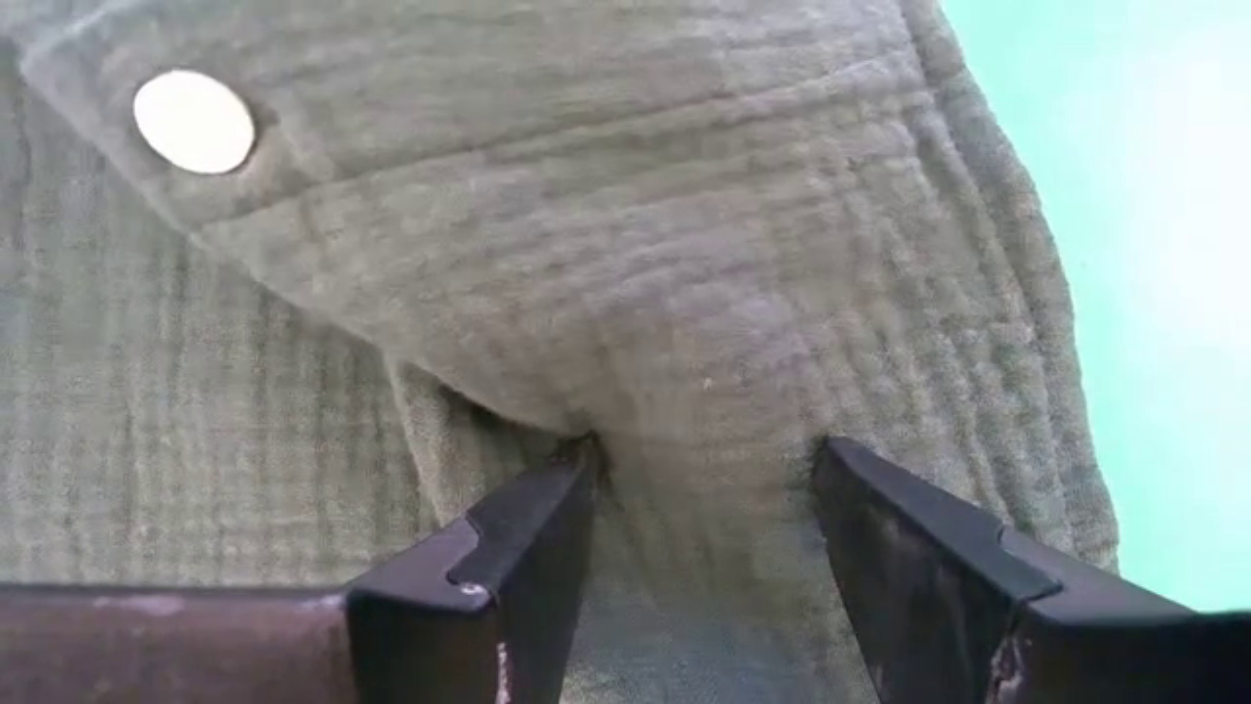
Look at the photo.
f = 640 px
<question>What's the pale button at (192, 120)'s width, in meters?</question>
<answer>0.020 m</answer>
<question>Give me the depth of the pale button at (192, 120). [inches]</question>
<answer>4.0 in</answer>
